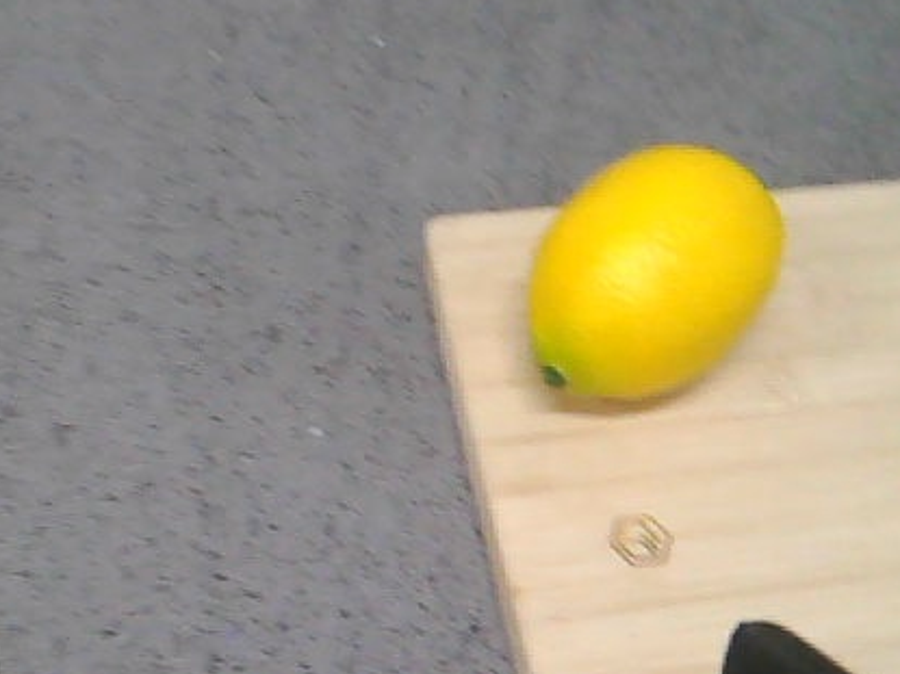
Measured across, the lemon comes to 2.7 inches.
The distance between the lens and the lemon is 11.6 inches.
